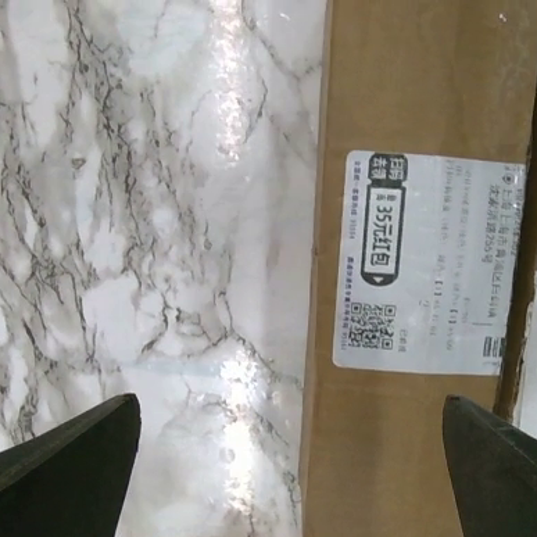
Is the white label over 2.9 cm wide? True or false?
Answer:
true
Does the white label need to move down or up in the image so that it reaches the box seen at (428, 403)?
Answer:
down
